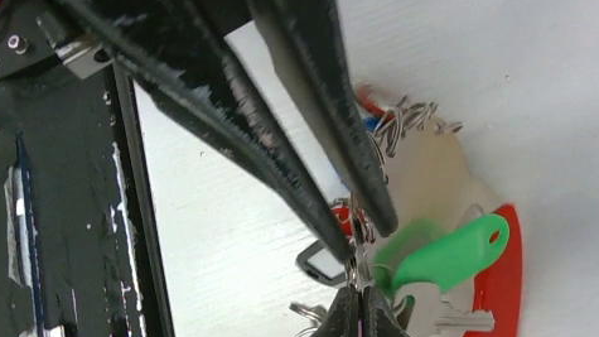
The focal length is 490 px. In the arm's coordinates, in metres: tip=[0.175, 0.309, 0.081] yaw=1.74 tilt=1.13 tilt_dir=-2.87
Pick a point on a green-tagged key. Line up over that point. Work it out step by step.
Green-tagged key: pixel (464, 251)
Where the gripper would land: (398, 313)
Offset right in the image: about 0.031 m
Offset up in the image: about 0.019 m
Image right, in the arm's axes = (cos(yaw), sin(yaw)) = (cos(1.74), sin(1.74)) = (-0.168, 0.986)
Image up, in the arm's axes = (-sin(yaw), cos(yaw)) = (-0.986, -0.168)
Move = offset right * image right + offset up * image up = 0.031 * (-0.168, 0.986) + 0.019 * (-0.986, -0.168) = (-0.024, 0.027) m
New position = tip + move = (0.175, 0.309) + (-0.024, 0.027) = (0.151, 0.336) m
Distance to move = sqrt((-0.024)^2 + 0.027^2) = 0.036 m
Lined up before moving (within 0.02 m)? 0.036 >= 0.02, so no
